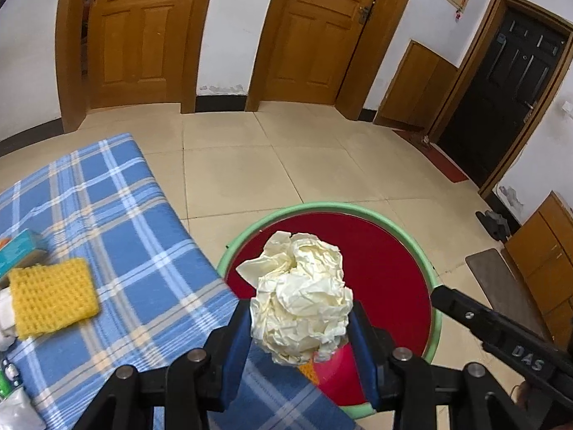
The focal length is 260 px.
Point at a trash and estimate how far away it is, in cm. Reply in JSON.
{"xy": [302, 303], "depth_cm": 9.9}
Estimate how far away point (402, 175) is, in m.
1.60
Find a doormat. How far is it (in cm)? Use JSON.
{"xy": [443, 164], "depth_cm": 202.7}
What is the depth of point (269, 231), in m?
0.30
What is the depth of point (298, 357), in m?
0.10
